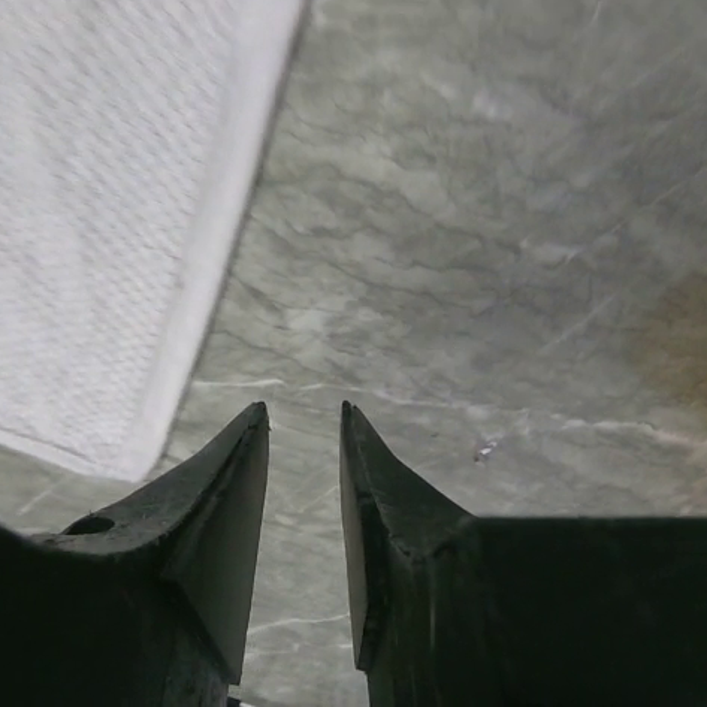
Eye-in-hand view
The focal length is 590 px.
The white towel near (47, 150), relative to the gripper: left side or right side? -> It's left for the white towel near (47, 150).
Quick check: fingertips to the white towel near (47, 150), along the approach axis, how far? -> About 6.6 cm, forward only.
